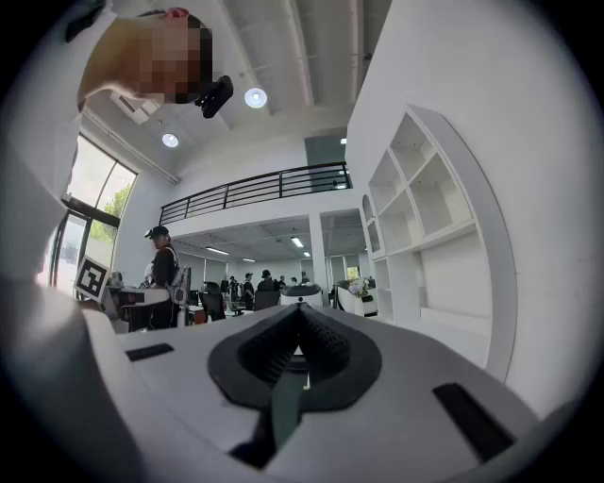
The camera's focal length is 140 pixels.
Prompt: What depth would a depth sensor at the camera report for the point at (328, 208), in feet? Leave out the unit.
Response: 8.7

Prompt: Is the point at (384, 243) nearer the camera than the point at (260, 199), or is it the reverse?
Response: point at (384, 243)

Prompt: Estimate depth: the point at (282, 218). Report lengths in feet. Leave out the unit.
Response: 9.2

